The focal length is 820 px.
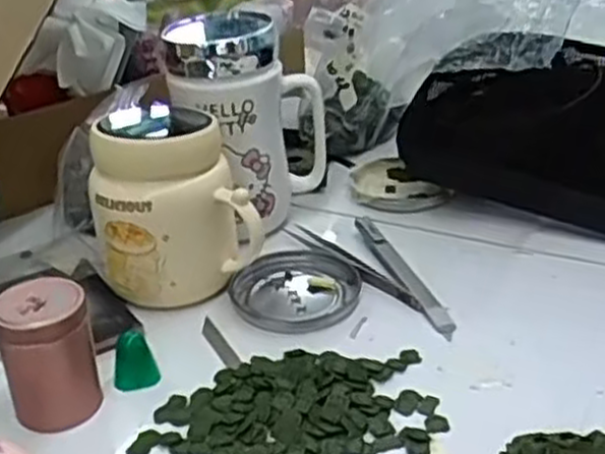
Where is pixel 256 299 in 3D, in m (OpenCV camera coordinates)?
(-0.028, 0.045, 0.508)

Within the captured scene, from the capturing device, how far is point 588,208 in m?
0.560

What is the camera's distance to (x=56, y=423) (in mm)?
407

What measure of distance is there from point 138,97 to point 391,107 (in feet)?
0.740

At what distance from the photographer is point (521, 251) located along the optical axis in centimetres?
54.7

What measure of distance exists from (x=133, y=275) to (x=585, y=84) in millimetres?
315

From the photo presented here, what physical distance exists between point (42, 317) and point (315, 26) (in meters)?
0.455

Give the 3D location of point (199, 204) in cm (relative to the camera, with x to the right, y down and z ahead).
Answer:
(-6.0, -1.3, 47.3)

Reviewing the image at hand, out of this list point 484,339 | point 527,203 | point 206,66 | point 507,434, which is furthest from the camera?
point 527,203

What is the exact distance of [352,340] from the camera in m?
0.465

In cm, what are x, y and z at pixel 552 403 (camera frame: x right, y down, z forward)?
(12.4, 8.8, 41.2)

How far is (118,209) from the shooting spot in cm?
46.4

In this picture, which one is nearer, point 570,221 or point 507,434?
point 507,434

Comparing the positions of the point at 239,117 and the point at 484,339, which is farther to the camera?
the point at 239,117

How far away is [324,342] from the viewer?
46.6cm

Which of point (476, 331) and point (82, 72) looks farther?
point (82, 72)

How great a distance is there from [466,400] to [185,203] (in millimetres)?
188

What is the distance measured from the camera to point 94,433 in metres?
0.405

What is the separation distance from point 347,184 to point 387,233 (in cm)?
8.6

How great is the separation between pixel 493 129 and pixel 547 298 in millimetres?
125

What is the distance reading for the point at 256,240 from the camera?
0.490 meters

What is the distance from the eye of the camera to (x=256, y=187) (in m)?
0.546

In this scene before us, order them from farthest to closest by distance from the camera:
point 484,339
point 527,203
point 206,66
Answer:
1. point 527,203
2. point 206,66
3. point 484,339
